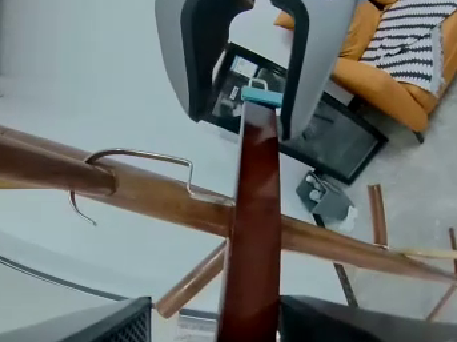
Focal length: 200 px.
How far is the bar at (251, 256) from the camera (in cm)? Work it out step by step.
True span ≈ 2.9 cm
Endpoints: (228, 253), (281, 260)
Apparent span = sqrt((281 - 228)^2 + (260 - 253)^2) = 53 px
Depth = focal length * true span / apparent span = 200 * 2.9 / 53 = 10.9 cm
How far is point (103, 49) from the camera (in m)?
1.005
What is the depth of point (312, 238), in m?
0.171
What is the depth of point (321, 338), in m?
0.064
